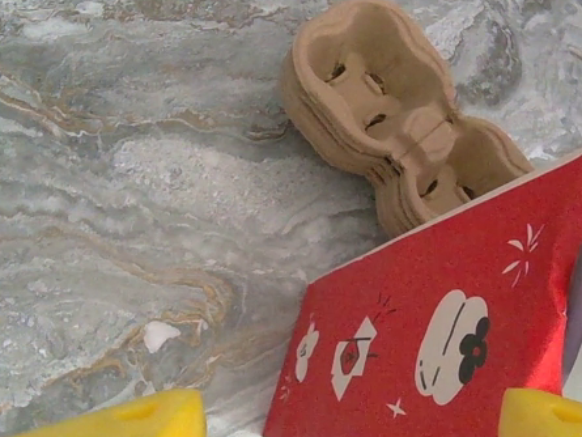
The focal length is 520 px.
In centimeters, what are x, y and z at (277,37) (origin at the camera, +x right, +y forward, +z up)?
(-1.0, 42.4, 14.8)

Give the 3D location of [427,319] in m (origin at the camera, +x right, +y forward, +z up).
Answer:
(0.054, 0.198, -0.040)

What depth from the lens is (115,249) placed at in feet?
1.12

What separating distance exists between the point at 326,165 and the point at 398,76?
0.285 ft

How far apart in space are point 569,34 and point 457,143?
30.4cm

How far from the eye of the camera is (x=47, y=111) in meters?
0.35

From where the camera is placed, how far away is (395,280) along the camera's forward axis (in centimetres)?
24.1

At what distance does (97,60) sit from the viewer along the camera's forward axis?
1.221ft

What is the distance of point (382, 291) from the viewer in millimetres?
251

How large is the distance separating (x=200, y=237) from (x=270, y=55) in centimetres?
16.1

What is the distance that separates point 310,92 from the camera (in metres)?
0.32

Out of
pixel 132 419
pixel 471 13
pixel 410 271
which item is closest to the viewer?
pixel 132 419

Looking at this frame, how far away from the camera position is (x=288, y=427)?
30.6 centimetres

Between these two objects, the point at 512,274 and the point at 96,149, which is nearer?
the point at 512,274

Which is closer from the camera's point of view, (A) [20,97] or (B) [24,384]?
(B) [24,384]

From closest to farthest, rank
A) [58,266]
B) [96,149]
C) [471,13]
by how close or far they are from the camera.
[58,266]
[96,149]
[471,13]

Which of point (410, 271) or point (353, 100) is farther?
point (353, 100)

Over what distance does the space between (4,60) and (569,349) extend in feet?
1.21

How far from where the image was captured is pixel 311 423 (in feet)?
0.90

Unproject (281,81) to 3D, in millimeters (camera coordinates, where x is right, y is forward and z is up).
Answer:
(-6, 353, 93)

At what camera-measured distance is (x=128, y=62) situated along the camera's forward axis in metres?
0.38

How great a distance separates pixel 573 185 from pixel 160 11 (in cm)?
34.3

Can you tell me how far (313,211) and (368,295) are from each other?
0.436 ft
